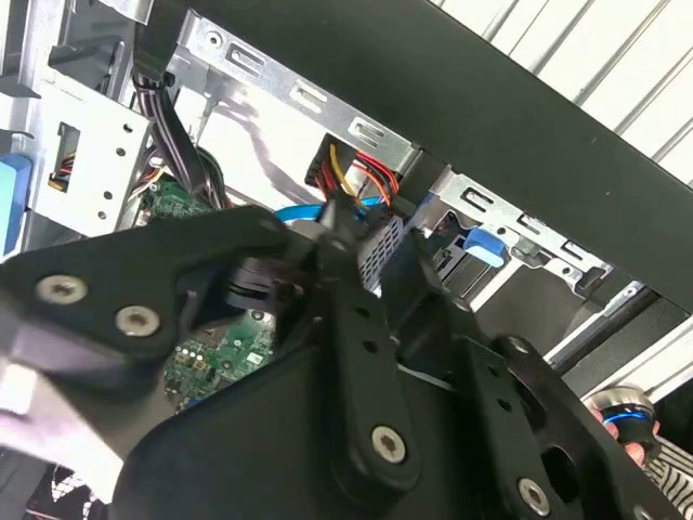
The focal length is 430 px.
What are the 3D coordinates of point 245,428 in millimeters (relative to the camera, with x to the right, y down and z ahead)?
(-15, 26, 66)

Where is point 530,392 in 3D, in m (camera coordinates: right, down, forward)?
(0.047, 0.034, 0.108)

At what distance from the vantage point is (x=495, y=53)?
0.125 metres

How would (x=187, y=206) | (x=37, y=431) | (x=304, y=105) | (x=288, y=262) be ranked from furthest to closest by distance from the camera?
1. (x=187, y=206)
2. (x=304, y=105)
3. (x=288, y=262)
4. (x=37, y=431)

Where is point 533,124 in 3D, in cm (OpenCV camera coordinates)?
(6.0, -4.2, 13.5)

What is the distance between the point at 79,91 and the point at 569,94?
0.967ft

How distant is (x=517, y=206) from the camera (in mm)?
151

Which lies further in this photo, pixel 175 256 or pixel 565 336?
pixel 565 336

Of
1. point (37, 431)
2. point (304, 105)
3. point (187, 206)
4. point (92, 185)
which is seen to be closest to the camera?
point (37, 431)

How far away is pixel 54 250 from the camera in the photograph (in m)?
0.074

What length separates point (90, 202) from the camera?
16.9 cm

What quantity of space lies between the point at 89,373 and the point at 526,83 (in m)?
0.134

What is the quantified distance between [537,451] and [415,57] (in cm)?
10.8

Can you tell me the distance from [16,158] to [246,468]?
15.9cm

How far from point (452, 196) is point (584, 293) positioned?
0.076m

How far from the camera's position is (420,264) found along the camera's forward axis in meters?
0.136

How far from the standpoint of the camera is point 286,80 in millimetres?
136

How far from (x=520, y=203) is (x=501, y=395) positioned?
8.2cm

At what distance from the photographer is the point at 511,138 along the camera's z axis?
0.138m

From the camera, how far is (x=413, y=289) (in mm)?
131

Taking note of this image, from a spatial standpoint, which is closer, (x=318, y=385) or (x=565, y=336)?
(x=318, y=385)

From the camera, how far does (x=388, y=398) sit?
0.243ft

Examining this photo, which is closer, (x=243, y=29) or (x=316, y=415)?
(x=316, y=415)
